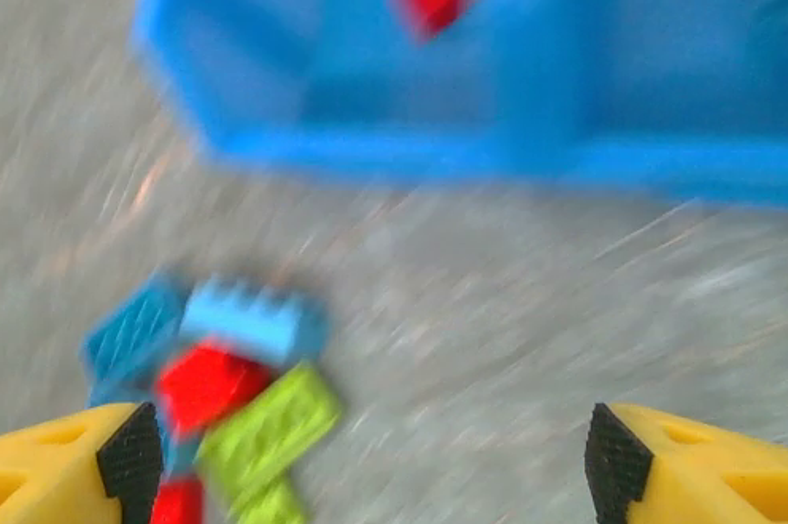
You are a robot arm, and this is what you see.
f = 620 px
For a robot that picked up the red lego brick at <210, 381>, which way would it carry it to reach the blue bin at <661, 35>, left or right in the frame?

right

Tell me: left or right, which way does the blue brick at <277, 329> have to move in this photo to be in line with the gripper?

right

Looking at this image, is the blue bin at <661, 35> placed to the right or the left of the lime green studded brick at <253, 448>?

right

As the frame is displayed, does the blue bin at <661, 35> sit down or up from the blue brick at <277, 329>?

up

In the image, is the lime green studded brick at <253, 448> down or up with respect to the blue bin at <661, 35>?

down

